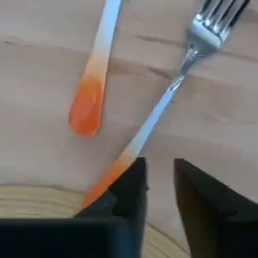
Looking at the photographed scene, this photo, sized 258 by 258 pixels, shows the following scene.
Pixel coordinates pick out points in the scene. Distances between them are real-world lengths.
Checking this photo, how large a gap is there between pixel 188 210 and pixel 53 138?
4.72 inches

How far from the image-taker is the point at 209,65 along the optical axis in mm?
160

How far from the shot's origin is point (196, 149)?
166 mm

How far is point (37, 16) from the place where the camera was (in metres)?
0.17

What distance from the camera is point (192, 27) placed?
0.16 metres

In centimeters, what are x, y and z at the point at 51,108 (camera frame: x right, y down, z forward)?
(-5.5, -1.5, 17.1)

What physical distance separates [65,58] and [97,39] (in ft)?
0.09

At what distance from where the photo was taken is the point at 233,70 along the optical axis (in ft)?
0.52

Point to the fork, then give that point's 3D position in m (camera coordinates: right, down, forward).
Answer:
[163,108], at (0.024, -0.015, 0.165)

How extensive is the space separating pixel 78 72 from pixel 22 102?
0.152 ft

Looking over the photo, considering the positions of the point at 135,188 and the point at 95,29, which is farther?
the point at 95,29

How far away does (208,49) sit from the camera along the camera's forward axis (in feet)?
0.52

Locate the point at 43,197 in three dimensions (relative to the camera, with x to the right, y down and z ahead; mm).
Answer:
(-63, 51, 177)

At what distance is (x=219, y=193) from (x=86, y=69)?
12.8 centimetres

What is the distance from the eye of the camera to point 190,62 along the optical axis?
16.1 centimetres

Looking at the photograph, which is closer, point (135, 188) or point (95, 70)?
point (135, 188)

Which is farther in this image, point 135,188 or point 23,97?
point 23,97

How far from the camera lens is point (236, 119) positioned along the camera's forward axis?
0.16m
